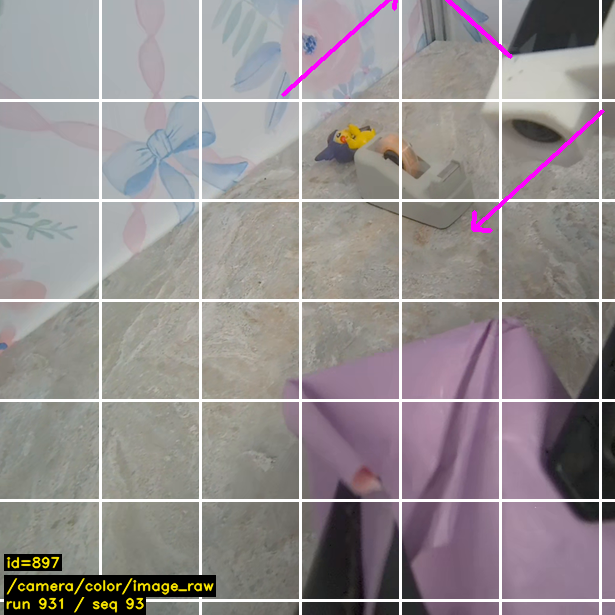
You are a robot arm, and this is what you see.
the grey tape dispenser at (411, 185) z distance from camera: 378 millimetres
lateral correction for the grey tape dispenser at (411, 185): right
